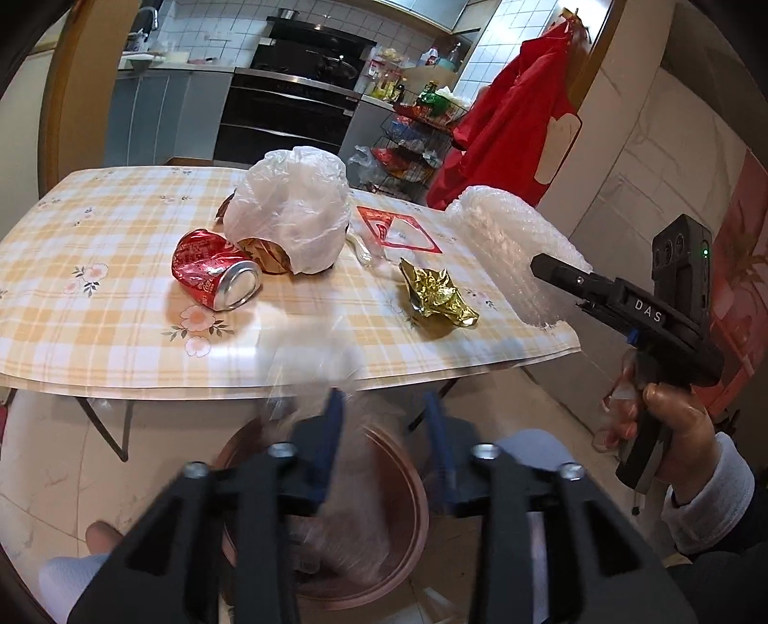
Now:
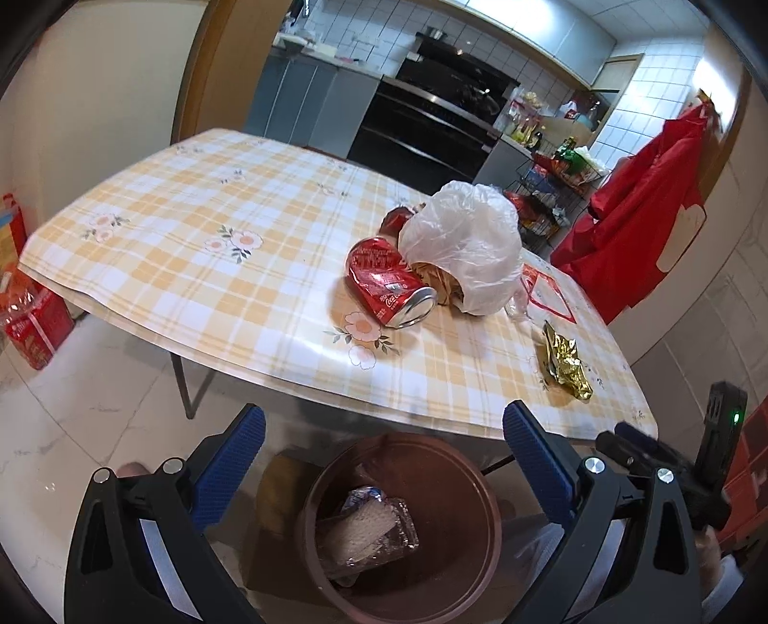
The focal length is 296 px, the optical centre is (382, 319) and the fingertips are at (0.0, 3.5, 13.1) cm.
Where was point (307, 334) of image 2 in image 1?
[148, 340]
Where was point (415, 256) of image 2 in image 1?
[238, 235]
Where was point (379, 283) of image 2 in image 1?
[201, 272]
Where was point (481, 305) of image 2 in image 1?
[310, 261]
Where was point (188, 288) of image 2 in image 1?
[54, 333]
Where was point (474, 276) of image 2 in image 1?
[295, 236]
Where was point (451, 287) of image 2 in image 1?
[279, 254]
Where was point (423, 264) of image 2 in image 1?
[247, 240]
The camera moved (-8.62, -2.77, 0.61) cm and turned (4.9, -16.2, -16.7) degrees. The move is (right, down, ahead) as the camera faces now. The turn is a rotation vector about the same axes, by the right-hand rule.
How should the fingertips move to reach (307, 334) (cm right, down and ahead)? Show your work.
In image 1: (148, 340)
Lens distortion: too large to triangulate
Estimated depth ≈ 26.1 cm
Right of the camera = (x - centre x) * depth / focal length = (307 - 382) * 26.1 / 296 = -6.6 cm
Down from the camera = (y - centre y) * depth / focal length = (334 - 319) * 26.1 / 296 = 1.3 cm
From the fingertips = (right, down, depth) - fingertips = (-6.6, 1.3, 26.1) - (0.0, 3.5, 13.1) = (-6.6, -2.2, 13.0) cm
Between the fingers? no
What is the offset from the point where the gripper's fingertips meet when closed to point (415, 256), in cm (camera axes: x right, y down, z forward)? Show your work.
In image 1: (238, 235)
Lens distortion: too large to triangulate
Estimated depth ≈ 34.6 cm
Right of the camera ≈ 4.0 cm
Down from the camera ≈ -7.5 cm
From the fingertips = (right, down, depth) - fingertips = (4.0, -7.5, 34.6) - (0.0, 3.5, 13.1) = (4.0, -11.0, 21.5) cm
Between the fingers? no
